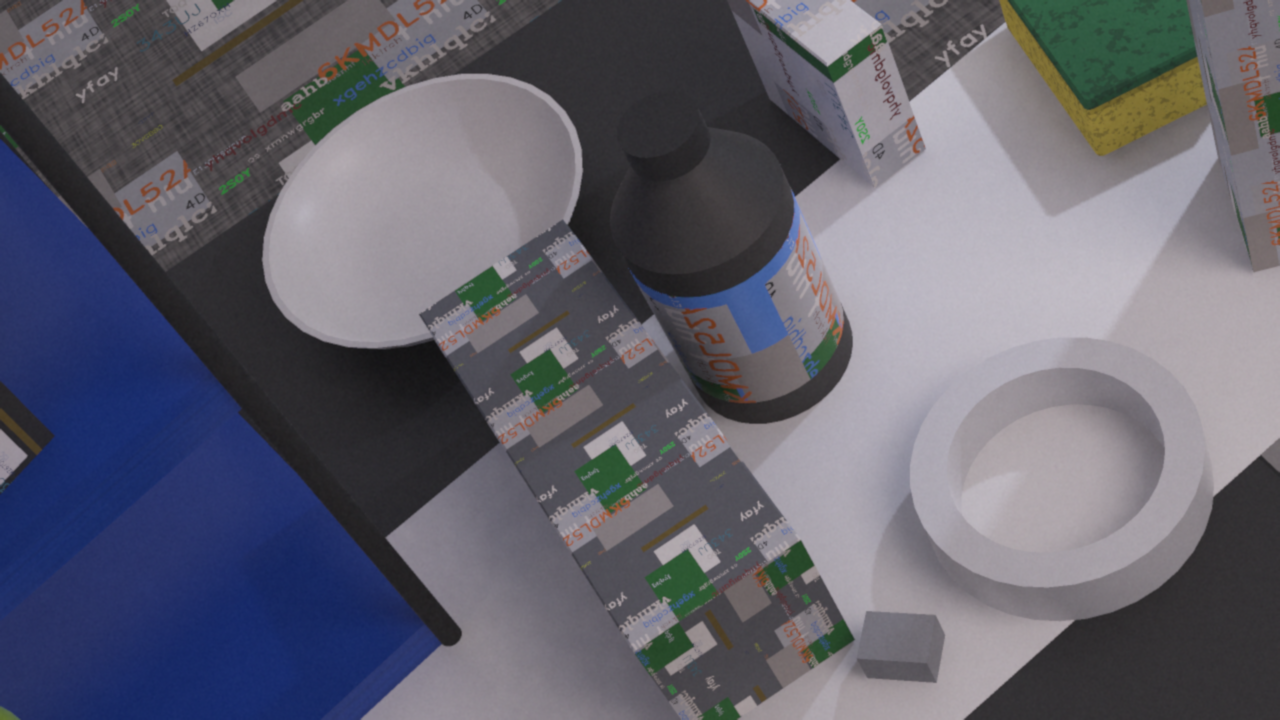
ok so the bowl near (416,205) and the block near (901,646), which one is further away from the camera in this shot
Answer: The bowl.
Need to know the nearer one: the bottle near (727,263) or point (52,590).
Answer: The bottle near (727,263).
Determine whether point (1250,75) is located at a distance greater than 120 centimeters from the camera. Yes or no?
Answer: No.
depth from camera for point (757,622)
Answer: 73.6 centimeters.
